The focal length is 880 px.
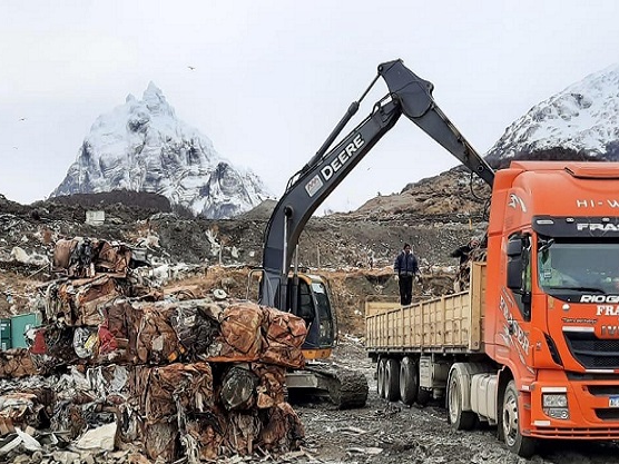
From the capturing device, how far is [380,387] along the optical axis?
1972 centimetres

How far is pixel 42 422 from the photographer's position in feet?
42.4

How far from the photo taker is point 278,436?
1099 centimetres

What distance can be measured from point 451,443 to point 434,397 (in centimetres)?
513

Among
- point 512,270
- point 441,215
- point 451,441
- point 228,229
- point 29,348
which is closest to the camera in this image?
point 512,270

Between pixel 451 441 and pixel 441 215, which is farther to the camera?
pixel 441 215

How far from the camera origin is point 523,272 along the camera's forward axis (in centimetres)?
1020

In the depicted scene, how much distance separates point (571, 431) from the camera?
9676 mm

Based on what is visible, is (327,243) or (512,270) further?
(327,243)

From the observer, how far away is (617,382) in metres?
9.71

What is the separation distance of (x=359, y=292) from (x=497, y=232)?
26309 mm

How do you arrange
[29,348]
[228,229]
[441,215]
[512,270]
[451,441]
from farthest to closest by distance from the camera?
[441,215] > [228,229] > [29,348] > [451,441] > [512,270]

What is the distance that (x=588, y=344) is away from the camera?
31.9ft

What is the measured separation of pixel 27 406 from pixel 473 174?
839 cm

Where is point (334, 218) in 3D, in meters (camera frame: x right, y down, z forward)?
(1.70, -0.91, 59.54)

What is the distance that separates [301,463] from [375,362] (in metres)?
11.0

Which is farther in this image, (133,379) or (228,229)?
(228,229)

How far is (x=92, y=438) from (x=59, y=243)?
5828 millimetres

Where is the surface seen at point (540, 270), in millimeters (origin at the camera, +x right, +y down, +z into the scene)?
(2631, 444, 10023)

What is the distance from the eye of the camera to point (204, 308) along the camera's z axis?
1061cm

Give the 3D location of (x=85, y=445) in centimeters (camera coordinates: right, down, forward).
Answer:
(-271, 258, 1053)

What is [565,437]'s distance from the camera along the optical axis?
31.7 feet

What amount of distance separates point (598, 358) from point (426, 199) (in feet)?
216
